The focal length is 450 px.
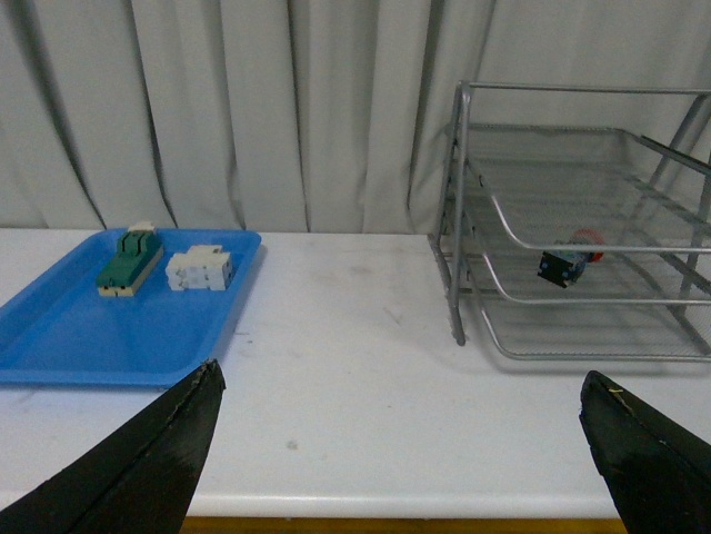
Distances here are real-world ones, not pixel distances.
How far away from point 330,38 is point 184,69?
0.661 ft

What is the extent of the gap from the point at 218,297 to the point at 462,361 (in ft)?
1.046

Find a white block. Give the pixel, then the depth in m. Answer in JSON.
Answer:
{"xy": [201, 270], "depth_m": 0.580}

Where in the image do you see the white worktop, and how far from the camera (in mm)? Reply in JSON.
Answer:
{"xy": [356, 368], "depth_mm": 475}

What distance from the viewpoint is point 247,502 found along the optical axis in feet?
1.124

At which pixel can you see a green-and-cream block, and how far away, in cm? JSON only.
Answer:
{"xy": [129, 261], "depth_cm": 59.8}

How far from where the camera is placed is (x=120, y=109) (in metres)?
0.626

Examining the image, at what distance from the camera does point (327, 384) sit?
1.488ft

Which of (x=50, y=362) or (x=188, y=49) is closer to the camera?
(x=50, y=362)

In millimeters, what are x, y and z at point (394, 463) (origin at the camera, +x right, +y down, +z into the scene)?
(34, 161, 376)

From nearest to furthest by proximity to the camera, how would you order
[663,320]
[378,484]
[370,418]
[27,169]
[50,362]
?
[378,484] → [370,418] → [50,362] → [663,320] → [27,169]

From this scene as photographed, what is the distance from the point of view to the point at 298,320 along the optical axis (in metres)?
0.545

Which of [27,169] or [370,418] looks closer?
[370,418]

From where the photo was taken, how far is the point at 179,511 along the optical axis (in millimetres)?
83

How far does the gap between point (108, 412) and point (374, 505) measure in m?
0.264

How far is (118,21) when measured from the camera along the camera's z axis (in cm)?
56.6

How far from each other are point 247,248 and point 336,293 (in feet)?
0.544

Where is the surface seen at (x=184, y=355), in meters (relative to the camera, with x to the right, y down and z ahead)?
(-0.187, 0.090, 0.487)

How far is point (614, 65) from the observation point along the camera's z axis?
60.4cm

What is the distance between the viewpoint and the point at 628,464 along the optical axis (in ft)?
0.273
